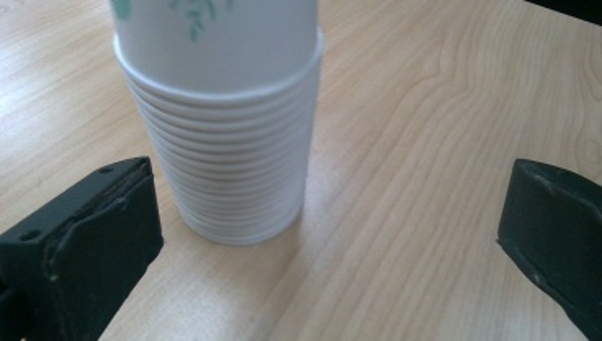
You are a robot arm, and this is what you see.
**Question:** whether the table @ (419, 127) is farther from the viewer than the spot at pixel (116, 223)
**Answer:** yes

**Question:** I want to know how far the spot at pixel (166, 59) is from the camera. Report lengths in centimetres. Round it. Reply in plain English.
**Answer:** From where the picture was taken, the spot at pixel (166, 59) is about 10 cm away.

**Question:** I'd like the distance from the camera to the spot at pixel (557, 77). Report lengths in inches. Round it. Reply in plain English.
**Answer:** From the viewpoint of this photo, the spot at pixel (557, 77) is 12 in away.

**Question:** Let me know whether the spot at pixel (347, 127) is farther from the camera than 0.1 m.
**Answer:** yes

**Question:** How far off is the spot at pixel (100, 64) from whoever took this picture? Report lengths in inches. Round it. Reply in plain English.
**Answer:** Relative to the camera, the spot at pixel (100, 64) sits at a depth of 10 in.

